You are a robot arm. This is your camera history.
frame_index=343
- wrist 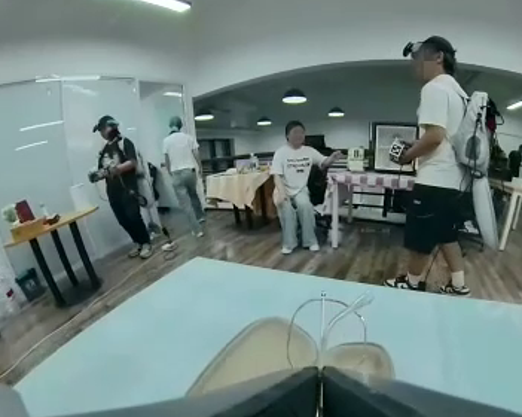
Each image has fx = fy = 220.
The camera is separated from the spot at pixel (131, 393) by 21 cm.
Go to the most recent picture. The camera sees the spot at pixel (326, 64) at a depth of 275 cm.
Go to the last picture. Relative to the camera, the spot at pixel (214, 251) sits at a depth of 252 cm.
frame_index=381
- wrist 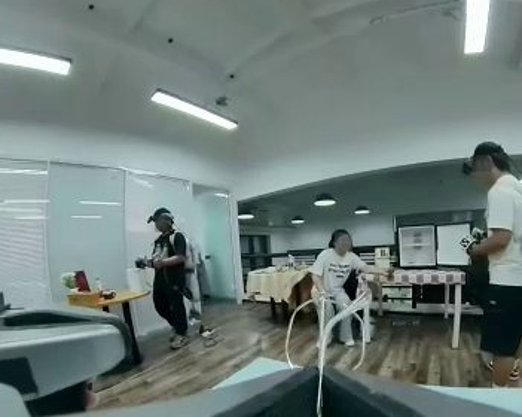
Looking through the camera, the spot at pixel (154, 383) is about 161 cm away.
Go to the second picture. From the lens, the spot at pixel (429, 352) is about 134 cm away.
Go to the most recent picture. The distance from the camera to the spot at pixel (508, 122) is 181 cm.
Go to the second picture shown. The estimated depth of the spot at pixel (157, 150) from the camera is 373 cm.
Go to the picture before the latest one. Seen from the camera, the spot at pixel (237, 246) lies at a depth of 255 cm.
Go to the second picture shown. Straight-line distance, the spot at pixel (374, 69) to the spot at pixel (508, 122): 203 cm.
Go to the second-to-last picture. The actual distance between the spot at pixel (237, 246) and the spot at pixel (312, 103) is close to 448 cm.
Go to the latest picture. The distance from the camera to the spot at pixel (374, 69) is 298 cm.
